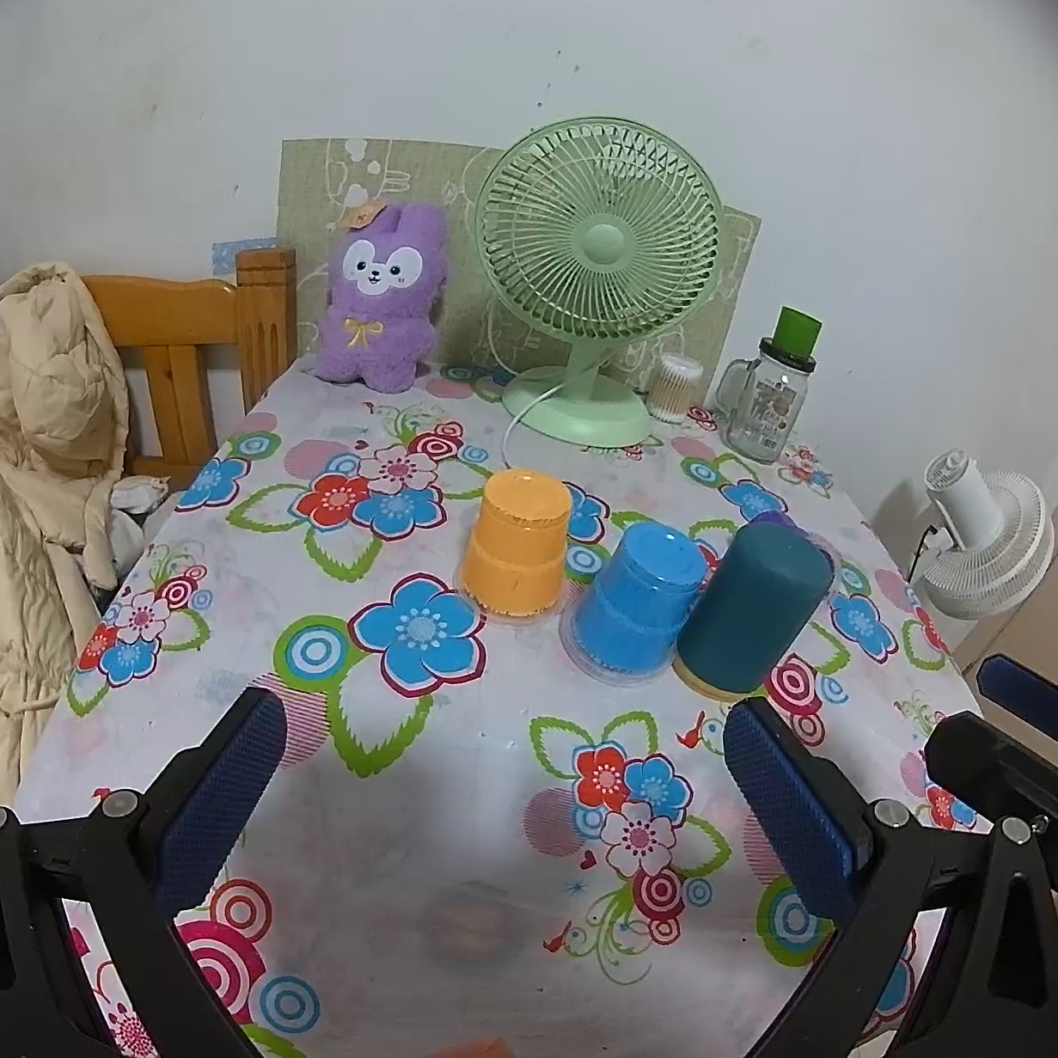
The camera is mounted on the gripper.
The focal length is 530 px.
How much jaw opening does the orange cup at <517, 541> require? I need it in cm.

6.0 centimetres.

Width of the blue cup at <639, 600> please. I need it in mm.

62 millimetres.

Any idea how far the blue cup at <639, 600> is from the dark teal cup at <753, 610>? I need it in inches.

2.6 inches.

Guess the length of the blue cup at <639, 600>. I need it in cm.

10.4 centimetres.

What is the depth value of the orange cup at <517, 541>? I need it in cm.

30.8 centimetres.

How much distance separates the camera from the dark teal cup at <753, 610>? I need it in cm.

27.0 centimetres.

